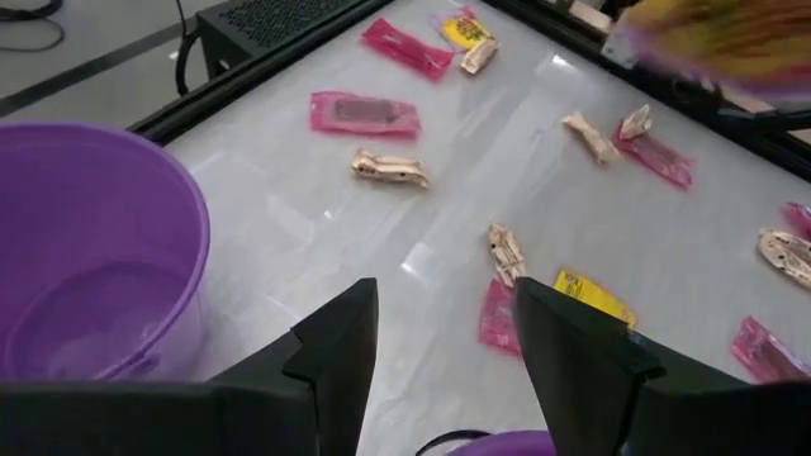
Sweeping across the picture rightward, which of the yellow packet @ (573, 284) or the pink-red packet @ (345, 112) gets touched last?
the yellow packet

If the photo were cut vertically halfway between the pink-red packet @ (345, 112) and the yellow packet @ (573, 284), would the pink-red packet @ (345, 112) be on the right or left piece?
left

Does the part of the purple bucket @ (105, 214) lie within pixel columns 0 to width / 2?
yes

